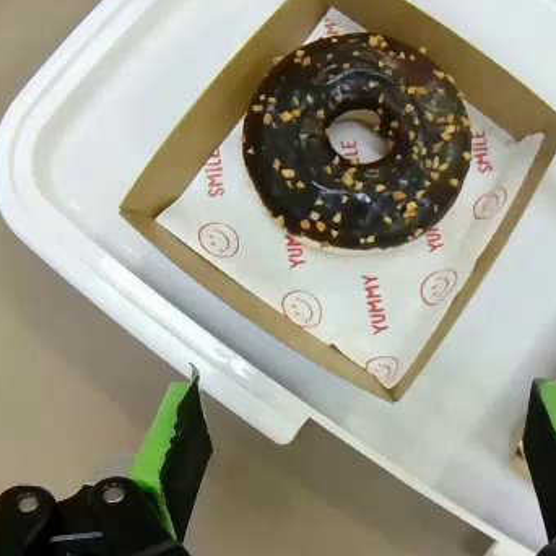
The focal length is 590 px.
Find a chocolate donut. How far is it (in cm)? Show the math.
Pixel: (329, 199)
Edges: (243, 147), (468, 137)
Span in pixels = sqrt((468 - 243)^2 + (147 - 137)^2) = 225 px
True span ≈ 8.9 cm
Depth = focal length * true span / span in pixels = 590 * 8.9 / 225 = 23.3 cm
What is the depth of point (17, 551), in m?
0.07
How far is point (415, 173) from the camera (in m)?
0.22
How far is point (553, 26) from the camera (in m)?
0.28
